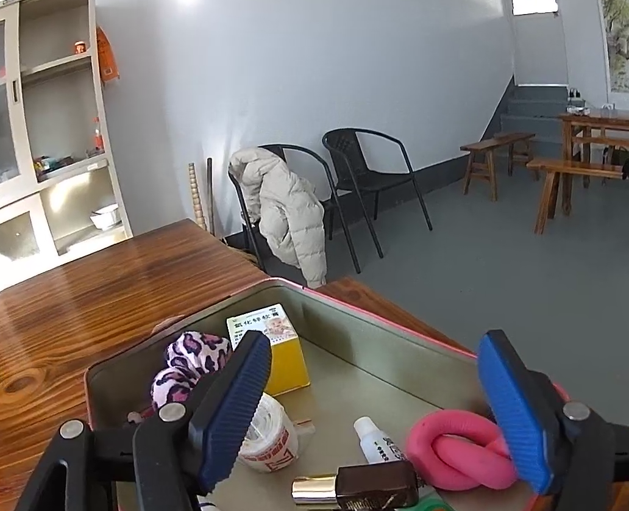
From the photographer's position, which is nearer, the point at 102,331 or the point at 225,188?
the point at 102,331

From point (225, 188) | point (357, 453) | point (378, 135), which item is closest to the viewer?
point (357, 453)

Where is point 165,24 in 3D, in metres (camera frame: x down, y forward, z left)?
(-1.223, 1.651, 0.865)

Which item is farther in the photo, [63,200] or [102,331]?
[63,200]

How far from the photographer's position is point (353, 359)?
268 millimetres

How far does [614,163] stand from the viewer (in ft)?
8.34

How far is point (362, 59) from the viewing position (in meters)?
2.40

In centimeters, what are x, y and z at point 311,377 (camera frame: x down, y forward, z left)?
(9.0, 26.8, 0.4)

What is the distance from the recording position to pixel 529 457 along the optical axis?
62mm

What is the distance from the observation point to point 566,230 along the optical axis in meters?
1.96

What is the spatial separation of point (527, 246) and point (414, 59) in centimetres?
177.6

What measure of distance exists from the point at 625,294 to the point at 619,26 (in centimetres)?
312.9

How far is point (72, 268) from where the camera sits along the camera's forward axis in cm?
62.8

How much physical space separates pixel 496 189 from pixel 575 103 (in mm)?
1569

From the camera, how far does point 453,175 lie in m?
3.20

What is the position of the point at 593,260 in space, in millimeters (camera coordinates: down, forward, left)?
(44, 1574, -1446)

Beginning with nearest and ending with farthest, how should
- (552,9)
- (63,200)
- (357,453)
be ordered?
(357,453)
(63,200)
(552,9)

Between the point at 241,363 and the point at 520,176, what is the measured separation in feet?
12.07

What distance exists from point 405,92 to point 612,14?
254.0cm

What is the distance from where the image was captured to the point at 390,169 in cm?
269.4

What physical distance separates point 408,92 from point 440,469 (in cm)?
298.1

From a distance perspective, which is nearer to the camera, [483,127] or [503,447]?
[503,447]

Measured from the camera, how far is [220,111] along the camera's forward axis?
1.98 m
